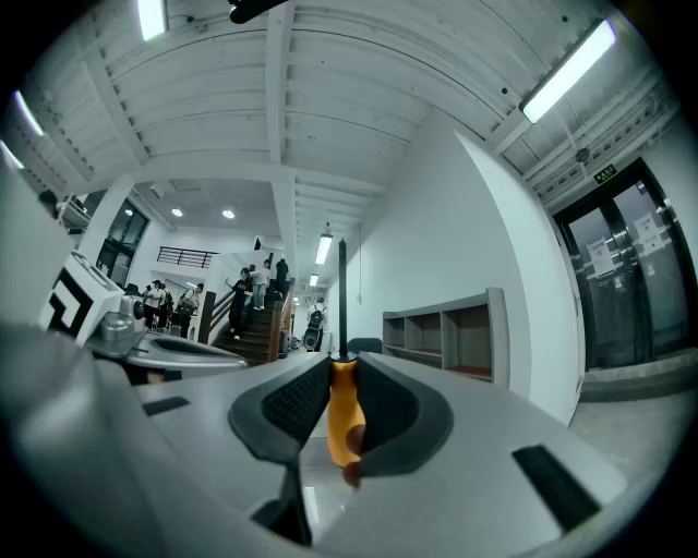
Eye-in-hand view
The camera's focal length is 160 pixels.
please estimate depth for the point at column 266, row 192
132.5 in or so.

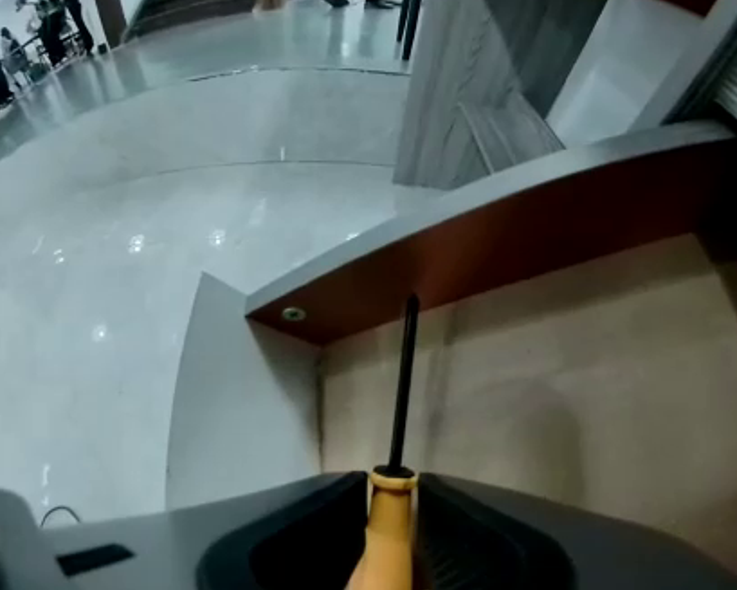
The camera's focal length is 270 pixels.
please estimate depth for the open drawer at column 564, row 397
3.3 in or so.

